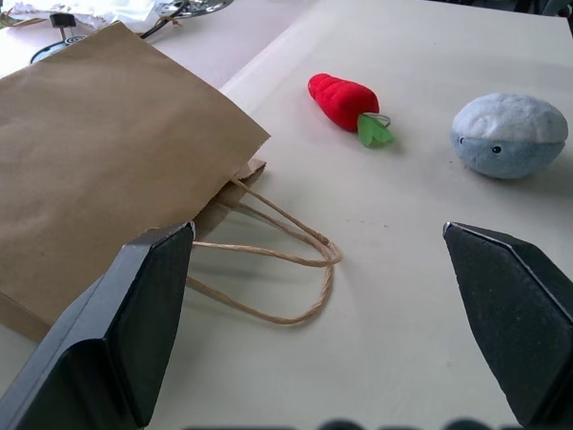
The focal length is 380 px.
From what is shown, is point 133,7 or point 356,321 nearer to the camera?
point 356,321

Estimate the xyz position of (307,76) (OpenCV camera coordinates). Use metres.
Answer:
(0.025, -0.164, 0.448)

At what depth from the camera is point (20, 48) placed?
489 millimetres

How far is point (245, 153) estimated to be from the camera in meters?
0.280

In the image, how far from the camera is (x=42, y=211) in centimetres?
19.6

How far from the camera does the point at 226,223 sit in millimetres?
282

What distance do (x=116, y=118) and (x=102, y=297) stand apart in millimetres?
205

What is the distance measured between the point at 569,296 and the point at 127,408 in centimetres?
8.1

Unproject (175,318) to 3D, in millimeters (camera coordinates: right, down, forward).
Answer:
(-26, 25, 89)

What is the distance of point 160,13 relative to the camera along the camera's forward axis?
20.46 inches

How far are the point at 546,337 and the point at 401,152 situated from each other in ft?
0.991

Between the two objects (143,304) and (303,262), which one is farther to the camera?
(303,262)

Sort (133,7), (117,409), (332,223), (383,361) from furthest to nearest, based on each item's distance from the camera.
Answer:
(133,7)
(332,223)
(383,361)
(117,409)

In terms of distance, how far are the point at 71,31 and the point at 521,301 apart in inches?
24.48

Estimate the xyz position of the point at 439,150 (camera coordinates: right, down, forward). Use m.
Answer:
(0.145, -0.061, 0.352)

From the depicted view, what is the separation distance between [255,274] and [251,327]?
3.9 cm

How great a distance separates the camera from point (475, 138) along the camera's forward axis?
0.956 ft

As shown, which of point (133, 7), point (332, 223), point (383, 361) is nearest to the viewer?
point (383, 361)

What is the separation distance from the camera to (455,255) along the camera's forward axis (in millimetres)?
101

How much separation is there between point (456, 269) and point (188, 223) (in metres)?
0.074

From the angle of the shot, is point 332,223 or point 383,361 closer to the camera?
point 383,361

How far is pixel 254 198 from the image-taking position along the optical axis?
0.983 feet

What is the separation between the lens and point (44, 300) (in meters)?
0.183
